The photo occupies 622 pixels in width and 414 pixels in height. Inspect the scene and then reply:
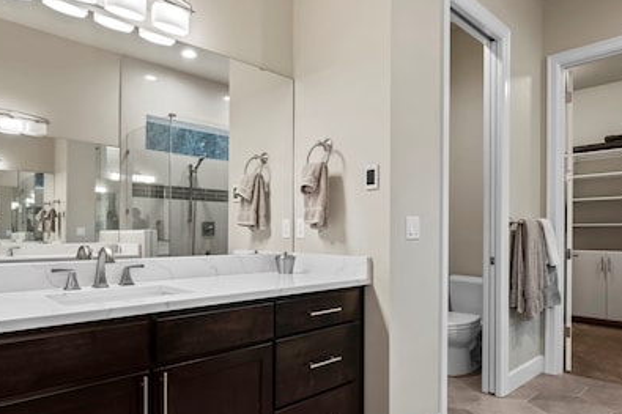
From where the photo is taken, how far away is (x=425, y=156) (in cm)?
224

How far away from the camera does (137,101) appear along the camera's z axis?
2.03 m

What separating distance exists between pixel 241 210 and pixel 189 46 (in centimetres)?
86

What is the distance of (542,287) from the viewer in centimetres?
303

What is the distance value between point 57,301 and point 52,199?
469 millimetres

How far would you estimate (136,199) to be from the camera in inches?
78.4

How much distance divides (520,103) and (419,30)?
133 cm

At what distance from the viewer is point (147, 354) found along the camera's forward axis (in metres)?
1.34

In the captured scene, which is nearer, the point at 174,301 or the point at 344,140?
the point at 174,301

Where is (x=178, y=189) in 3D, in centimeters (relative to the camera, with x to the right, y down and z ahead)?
(-66, -8, 216)

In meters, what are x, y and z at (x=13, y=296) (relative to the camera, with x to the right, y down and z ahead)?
(-1.02, 0.31, 1.48)

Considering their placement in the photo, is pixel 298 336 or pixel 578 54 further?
pixel 578 54

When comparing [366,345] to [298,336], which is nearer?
[298,336]

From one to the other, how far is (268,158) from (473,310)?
2084 millimetres

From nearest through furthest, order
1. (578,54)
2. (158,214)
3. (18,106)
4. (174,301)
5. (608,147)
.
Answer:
(174,301)
(18,106)
(158,214)
(578,54)
(608,147)

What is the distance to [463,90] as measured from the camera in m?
3.79

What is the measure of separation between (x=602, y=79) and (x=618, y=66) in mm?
431

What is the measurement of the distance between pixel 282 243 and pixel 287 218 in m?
0.15

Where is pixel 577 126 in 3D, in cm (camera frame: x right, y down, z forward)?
(320, -96, 534)

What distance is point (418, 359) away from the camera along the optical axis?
2.16 meters

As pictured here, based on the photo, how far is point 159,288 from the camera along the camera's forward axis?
70.9 inches

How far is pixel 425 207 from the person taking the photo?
2.23m

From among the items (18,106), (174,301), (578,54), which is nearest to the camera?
(174,301)
